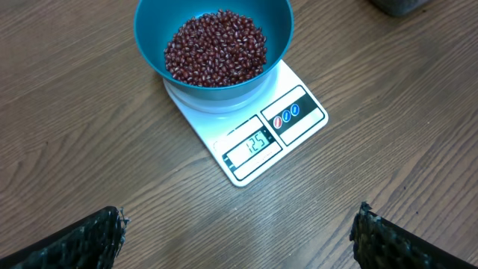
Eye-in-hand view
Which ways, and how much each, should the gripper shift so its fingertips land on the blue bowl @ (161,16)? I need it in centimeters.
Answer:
left by 9.4, up by 7.3, forward by 25.0
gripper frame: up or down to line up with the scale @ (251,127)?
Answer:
down
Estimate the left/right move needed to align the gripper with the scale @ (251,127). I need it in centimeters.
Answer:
right by 1.4
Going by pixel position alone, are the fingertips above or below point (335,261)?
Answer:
above
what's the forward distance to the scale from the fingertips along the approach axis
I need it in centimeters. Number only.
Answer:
20.6
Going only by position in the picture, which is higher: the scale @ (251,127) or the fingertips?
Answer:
the scale @ (251,127)
